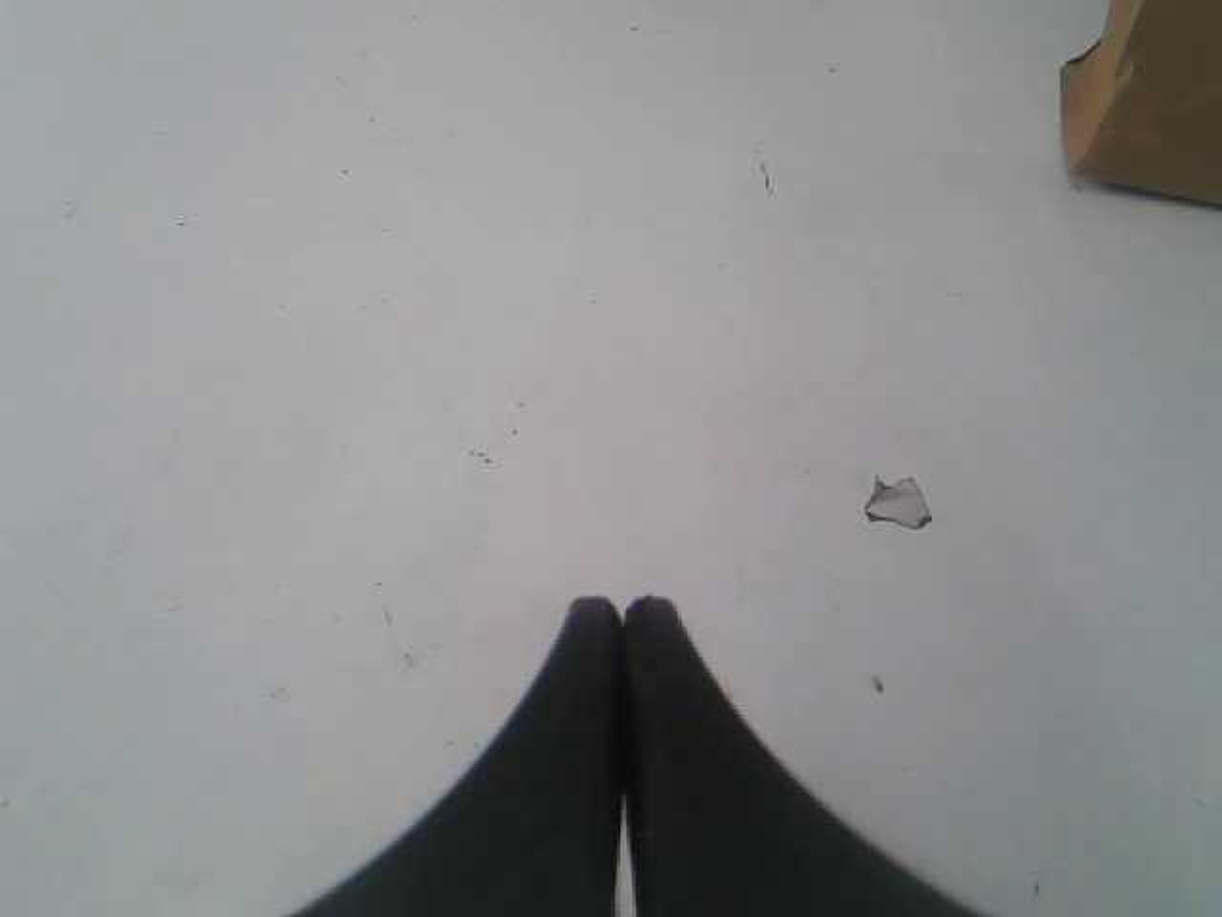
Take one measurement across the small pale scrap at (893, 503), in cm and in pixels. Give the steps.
Physical size: about 1.9 cm
Edge pixels: (867, 503), (925, 503)
Apparent size = 925 - 867 = 58 px
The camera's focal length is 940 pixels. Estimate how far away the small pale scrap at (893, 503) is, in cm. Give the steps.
Depth = focal length * physical size / apparent size = 940 * 1.9 / 58 = 30.8 cm
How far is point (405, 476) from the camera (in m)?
0.320
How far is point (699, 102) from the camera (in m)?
0.538
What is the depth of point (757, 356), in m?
0.370
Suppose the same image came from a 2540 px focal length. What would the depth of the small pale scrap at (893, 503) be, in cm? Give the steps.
Depth = focal length * physical size / apparent size = 2540 * 1.9 / 58 = 83.2 cm
